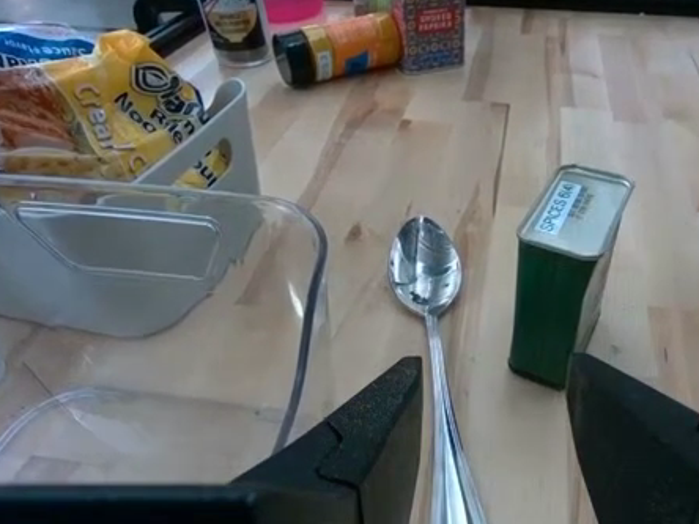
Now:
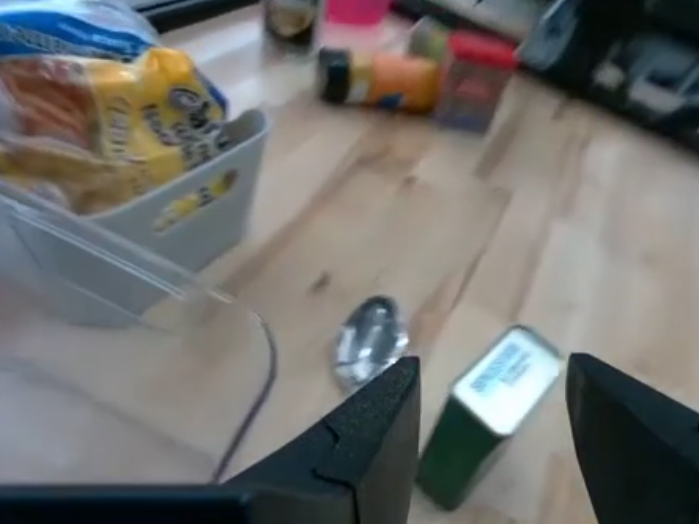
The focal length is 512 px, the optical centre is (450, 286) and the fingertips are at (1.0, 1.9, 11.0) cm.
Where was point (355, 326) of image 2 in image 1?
[400, 244]
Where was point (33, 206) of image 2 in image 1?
[36, 200]
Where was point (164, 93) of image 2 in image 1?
[128, 75]
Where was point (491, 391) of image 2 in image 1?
[563, 226]
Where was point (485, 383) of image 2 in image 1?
[554, 222]
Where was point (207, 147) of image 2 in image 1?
[191, 124]
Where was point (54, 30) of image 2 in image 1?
[4, 49]
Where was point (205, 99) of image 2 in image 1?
[172, 75]
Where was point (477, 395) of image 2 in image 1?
[550, 233]
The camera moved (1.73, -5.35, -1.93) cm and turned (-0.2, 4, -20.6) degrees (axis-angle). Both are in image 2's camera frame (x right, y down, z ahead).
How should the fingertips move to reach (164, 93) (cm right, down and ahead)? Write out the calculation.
Match in image 1: (128, 75)
Lens distortion: small
With the camera's turn undone = (128, 75) rotated by (0.2, -4, 20.6) degrees = (177, -47)
Parallax in y = -47 − 93 = -140 px
Pixels from centre = -47 − 286 = -333 px
Depth = (focal length × move down − pixels from centre × move ahead) ÷ parallax = (512 × (-5.35) − (-333) × (-1.93)) ÷ (-140) = (-2739.2 − 642.69) ÷ (-140) = -3381.89 ÷ (-140) = 24.2 cm
Right of the camera ≈ -13.7 cm
Down from the camera ≈ -9.2 cm
From the fingertips = (right, down, depth) − fingertips = (-13.7, -9.2, 24.2) − (1.0, 1.9, 11.0) = (-14.7, -11.1, 13.2) cm
Between the fingers? no
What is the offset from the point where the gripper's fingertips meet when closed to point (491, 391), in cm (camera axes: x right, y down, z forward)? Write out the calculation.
Match in image 1: (563, 226)
Lens distortion: small
With the camera's turn undone = (563, 226) rotated by (0.2, -4, 20.6) degrees = (541, 262)
Parallax in y = 262 − 391 = -129 px
Pixels from centre = 262 − 286 = -24 px
Depth = (focal length × move down − pixels from centre × move ahead) ÷ parallax = (512 × (-5.35) − (-24) × (-1.93)) ÷ (-129) = (-2739.2 − 46.32) ÷ (-129) = -2785.52 ÷ (-129) = 21.6 cm
Right of the camera = (x − centre x) × depth ÷ focal length = (491 − 450) × 21.6 ÷ 512 = 1.7 cm
Down from the camera = (y − centre y) × depth ÷ focal length = (391 − 286) × 21.6 ÷ 512 = 4.4 cm
From the fingertips = (right, down, depth) − fingertips = (1.7, 4.4, 21.6) − (1.0, 1.9, 11.0) = (0.7, 2.5, 10.6) cm
Between the fingers? no
